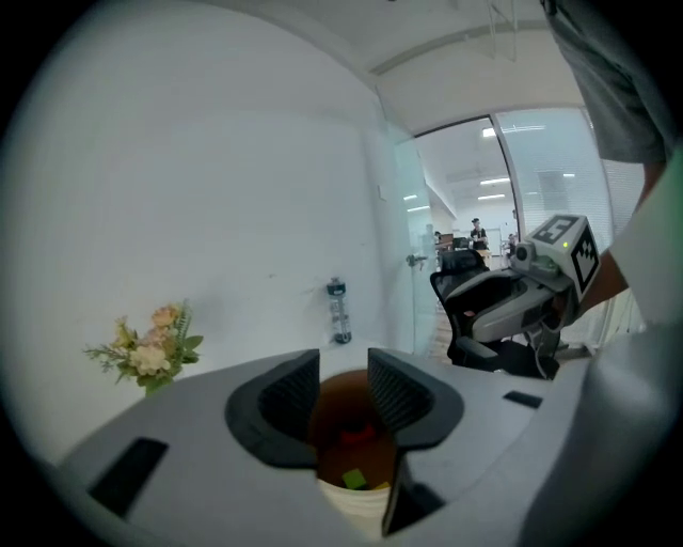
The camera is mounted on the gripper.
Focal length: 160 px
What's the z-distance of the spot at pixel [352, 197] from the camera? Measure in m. roughly 0.739 m
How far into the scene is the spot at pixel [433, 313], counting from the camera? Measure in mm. roughly 1596 mm
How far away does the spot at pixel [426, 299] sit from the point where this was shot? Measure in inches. roughly 53.1 in
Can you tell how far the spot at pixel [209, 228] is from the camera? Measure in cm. roughly 33.4 cm
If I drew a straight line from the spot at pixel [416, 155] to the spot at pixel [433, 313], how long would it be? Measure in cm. roughly 172.0 cm
